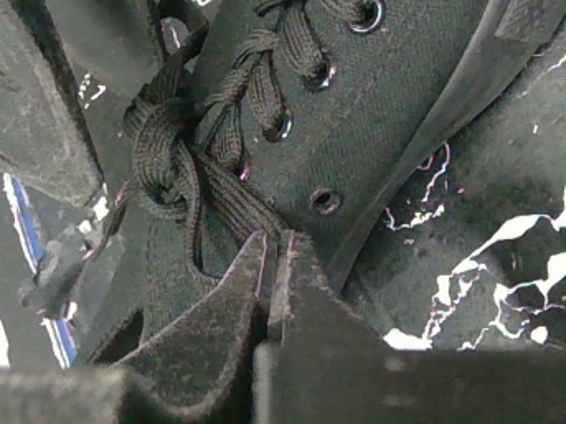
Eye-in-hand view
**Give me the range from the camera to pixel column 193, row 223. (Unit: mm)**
174 mm

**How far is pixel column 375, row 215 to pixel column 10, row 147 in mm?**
93 mm

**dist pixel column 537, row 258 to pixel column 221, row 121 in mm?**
85 mm

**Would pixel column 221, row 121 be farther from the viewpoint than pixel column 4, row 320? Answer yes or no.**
No

